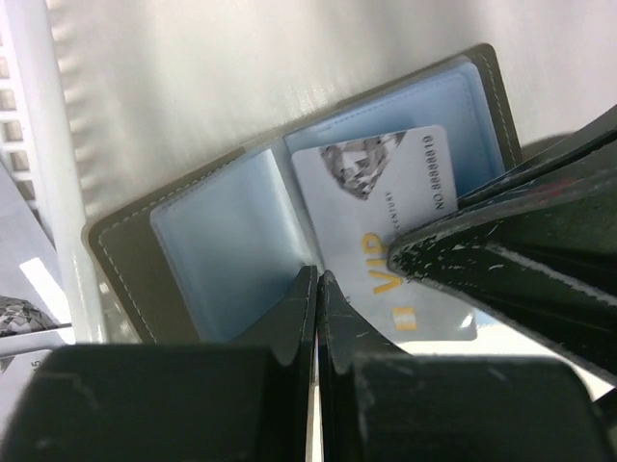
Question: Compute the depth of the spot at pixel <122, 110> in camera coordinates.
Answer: about 0.130 m

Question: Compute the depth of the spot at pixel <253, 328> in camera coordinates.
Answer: about 0.087 m

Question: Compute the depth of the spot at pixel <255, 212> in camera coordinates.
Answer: about 0.142 m

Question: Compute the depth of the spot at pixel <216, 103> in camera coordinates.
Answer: about 0.137 m

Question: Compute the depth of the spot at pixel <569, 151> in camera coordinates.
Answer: about 0.104 m

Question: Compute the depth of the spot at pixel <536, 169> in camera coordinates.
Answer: about 0.109 m

